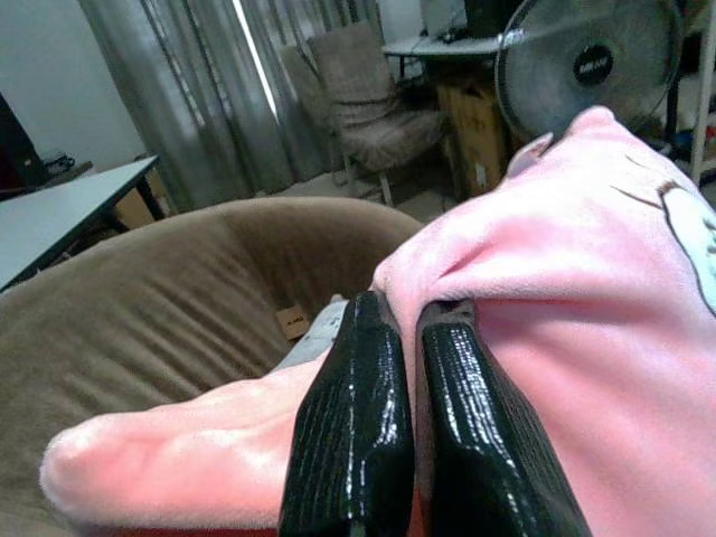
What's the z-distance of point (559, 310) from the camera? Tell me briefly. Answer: Approximately 100 millimeters.
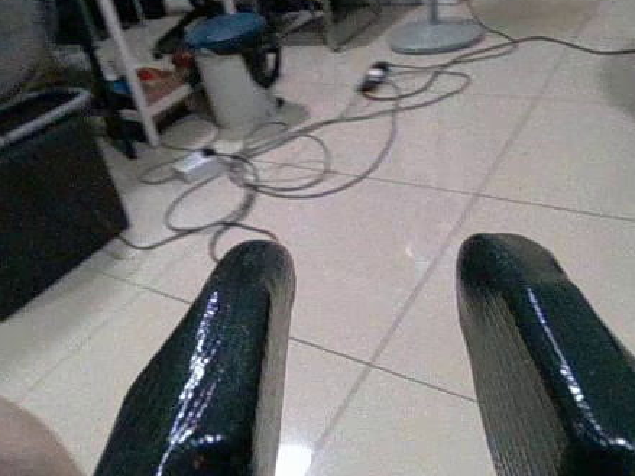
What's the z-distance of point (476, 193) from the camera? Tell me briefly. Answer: Approximately 1321 millimeters.
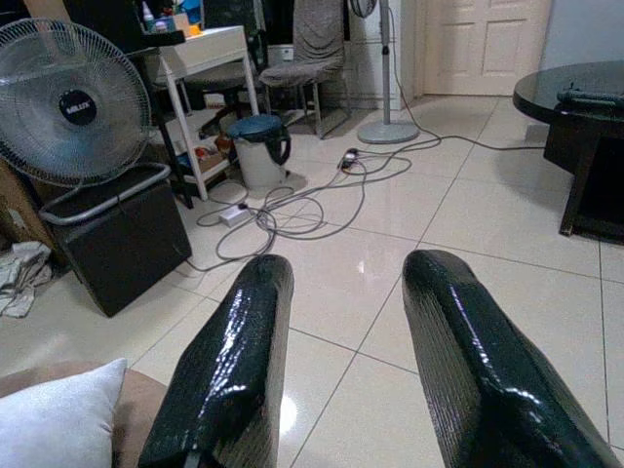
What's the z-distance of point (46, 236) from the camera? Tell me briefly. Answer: Approximately 1432 millimeters.
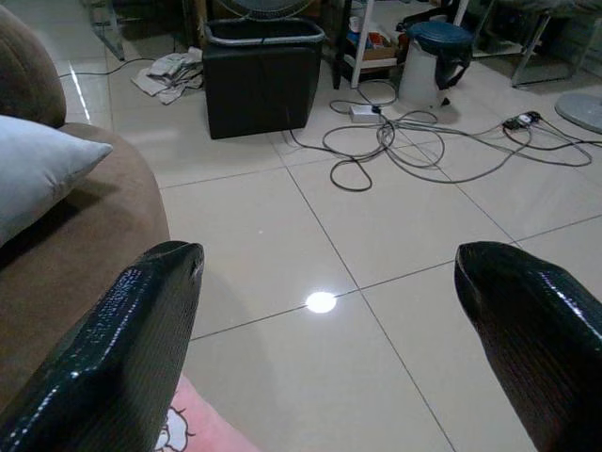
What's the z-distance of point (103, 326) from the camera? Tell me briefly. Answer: Approximately 61 millimeters.
